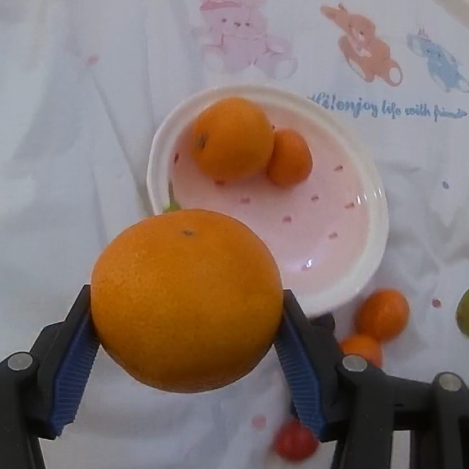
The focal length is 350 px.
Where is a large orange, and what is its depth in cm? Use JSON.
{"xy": [185, 288], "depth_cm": 8.6}
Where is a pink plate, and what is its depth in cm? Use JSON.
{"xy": [323, 228], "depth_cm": 26.9}
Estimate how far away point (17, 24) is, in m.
0.28
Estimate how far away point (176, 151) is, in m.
0.26
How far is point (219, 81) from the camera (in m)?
0.31
